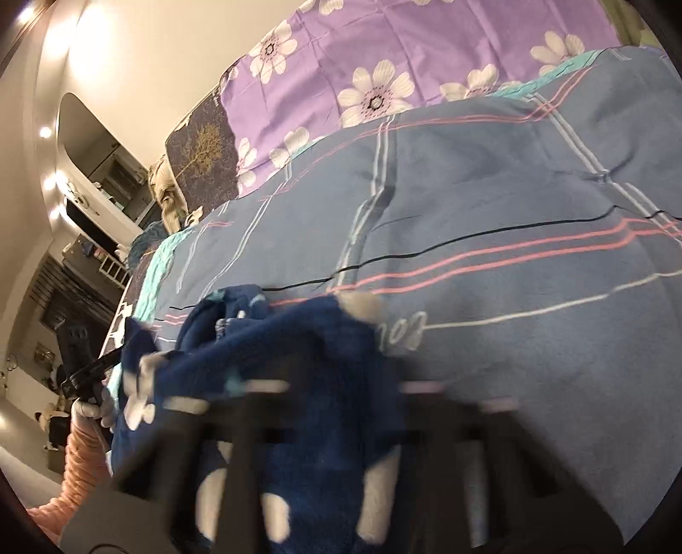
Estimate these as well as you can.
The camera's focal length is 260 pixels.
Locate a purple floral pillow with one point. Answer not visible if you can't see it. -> <426, 56>
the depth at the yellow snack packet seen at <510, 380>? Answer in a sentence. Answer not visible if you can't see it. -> not visible
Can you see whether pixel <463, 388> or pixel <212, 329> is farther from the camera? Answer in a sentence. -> For pixel <463, 388> versus pixel <212, 329>, the deeper object is pixel <212, 329>.
